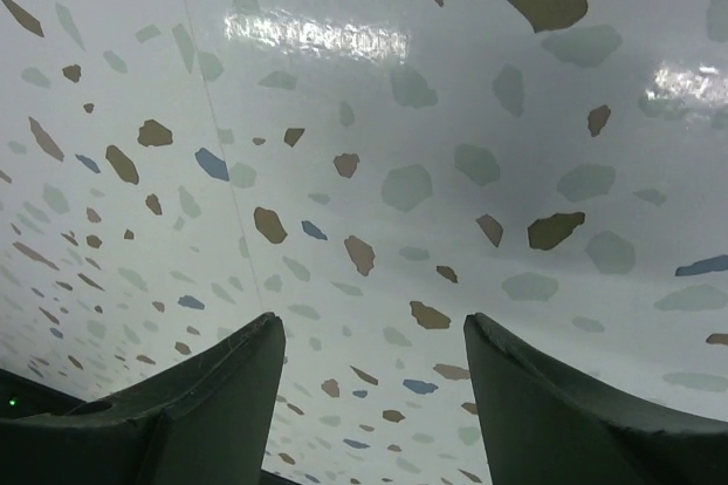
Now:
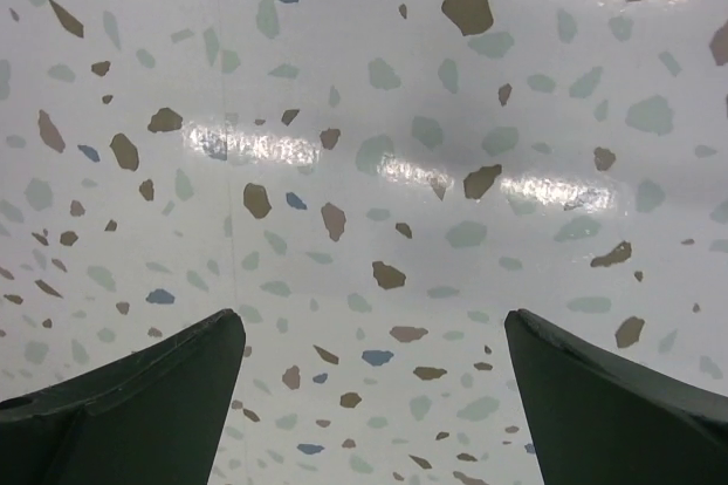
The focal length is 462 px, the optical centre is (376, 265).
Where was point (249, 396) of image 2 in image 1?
[292, 395]
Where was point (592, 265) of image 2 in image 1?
[709, 341]
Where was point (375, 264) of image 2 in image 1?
[412, 303]
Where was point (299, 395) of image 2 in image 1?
[340, 402]
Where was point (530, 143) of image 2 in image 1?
[633, 189]
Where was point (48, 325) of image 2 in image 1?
[99, 310]
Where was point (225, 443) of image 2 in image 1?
[275, 424]
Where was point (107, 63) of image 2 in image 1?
[77, 67]
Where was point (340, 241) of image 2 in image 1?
[369, 276]
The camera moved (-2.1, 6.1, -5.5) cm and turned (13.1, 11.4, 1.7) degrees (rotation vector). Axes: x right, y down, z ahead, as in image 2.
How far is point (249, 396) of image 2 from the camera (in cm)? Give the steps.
Match in image 1: (292, 395)
Lens distortion: small
With the camera's turn undone = (292, 395) rotated by (-13.1, -11.4, -1.7) degrees = (184, 537)
Shift in y = 537 - 396 = 141 px
Pixels from centre = 537 - 265 = 272 px
Depth = (focal length · move down - pixels from centre · move ahead) / shift = (462 · 6.1 - 272 · (-5.5)) / 141 = (2818.2 - (-1496)) / 141 = 4314.2 / 141 = 30.6 cm
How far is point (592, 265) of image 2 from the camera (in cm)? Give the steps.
Match in image 1: (709, 341)
Lens distortion: small
With the camera's turn undone = (709, 341) rotated by (-13.1, -11.4, -1.7) degrees = (603, 432)
Shift in y = 432 - 265 = 167 px
Pixels from centre = 432 - 265 = 167 px
Depth = (focal length · move down - pixels from centre · move ahead) / shift = (462 · 6.1 - 167 · (-5.5)) / 167 = (2818.2 - (-918.5)) / 167 = 3736.7 / 167 = 22.4 cm
